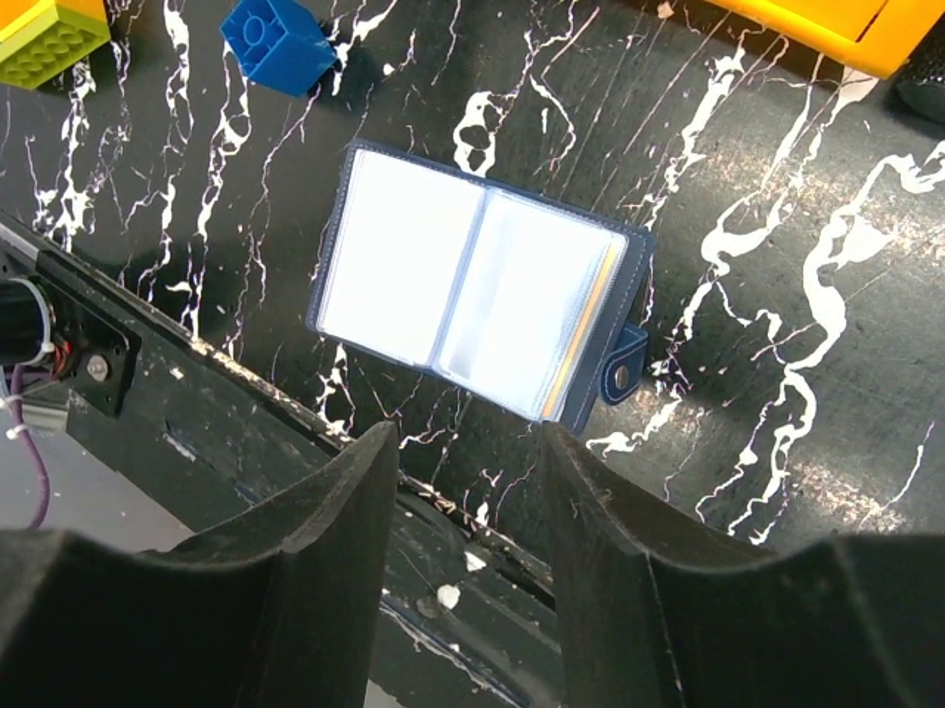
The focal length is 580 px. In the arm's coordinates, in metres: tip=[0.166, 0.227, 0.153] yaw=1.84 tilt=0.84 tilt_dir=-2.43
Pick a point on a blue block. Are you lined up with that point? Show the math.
Blue block: at (276, 40)
Spot straight below the gripper: (593, 370)
Gap right in the image ~ -0.150 m
Gap up in the image ~ 0.159 m
Image right, in the arm's axes = (cos(yaw), sin(yaw)) = (cos(1.84), sin(1.84)) = (-0.266, 0.964)
Image up, in the arm's axes = (-sin(yaw), cos(yaw)) = (-0.964, -0.266)
Move = gap right * image right + gap up * image up = -0.150 * (-0.266, 0.964) + 0.159 * (-0.964, -0.266) = (-0.113, -0.187) m
Goal = tip + move = (0.166, 0.227) + (-0.113, -0.187) = (0.053, 0.040) m
Distance to move = sqrt((-0.113)**2 + (-0.187)**2) = 0.218 m
Lined up (within 0.02 m)? 0.218 >= 0.02, so no
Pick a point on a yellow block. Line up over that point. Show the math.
Yellow block: at (834, 28)
Spot straight below the gripper: (593, 370)
Gap right in the image ~ 0.085 m
Gap up in the image ~ 0.124 m
Image right, in the arm's axes = (cos(yaw), sin(yaw)) = (cos(1.84), sin(1.84)) = (-0.266, 0.964)
Image up, in the arm's axes = (-sin(yaw), cos(yaw)) = (-0.964, -0.266)
Move = gap right * image right + gap up * image up = 0.085 * (-0.266, 0.964) + 0.124 * (-0.964, -0.266) = (-0.142, 0.049) m
Goal = tip + move = (0.166, 0.227) + (-0.142, 0.049) = (0.024, 0.276) m
Distance to move = sqrt((-0.142)**2 + 0.049**2) = 0.150 m
Lined up to begin with (within 0.02 m)? 0.150 >= 0.02, so no
